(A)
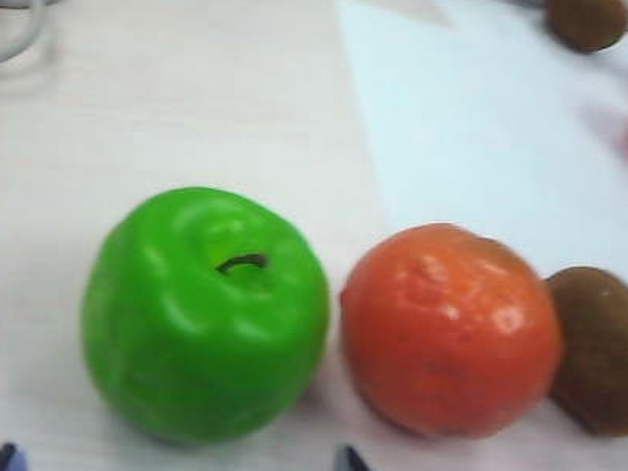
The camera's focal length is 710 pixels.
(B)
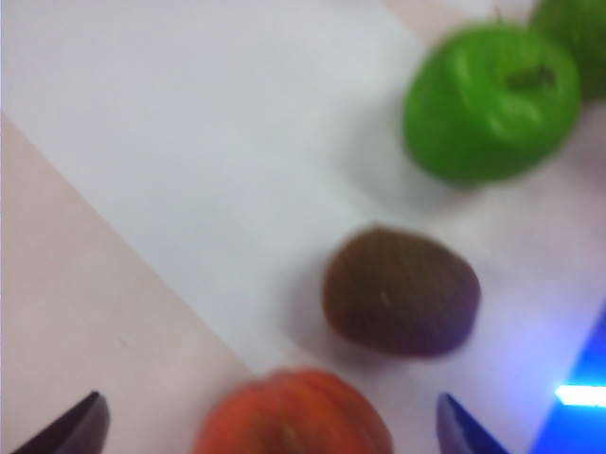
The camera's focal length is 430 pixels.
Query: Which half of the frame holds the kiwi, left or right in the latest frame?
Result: right
